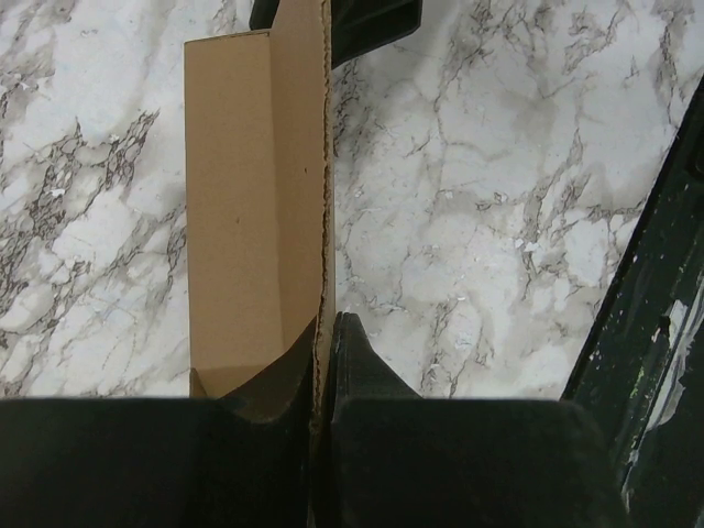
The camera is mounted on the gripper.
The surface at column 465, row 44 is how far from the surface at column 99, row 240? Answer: 0.333 m
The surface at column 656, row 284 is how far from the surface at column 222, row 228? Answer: 0.347 m
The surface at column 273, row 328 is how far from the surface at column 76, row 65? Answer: 0.273 m
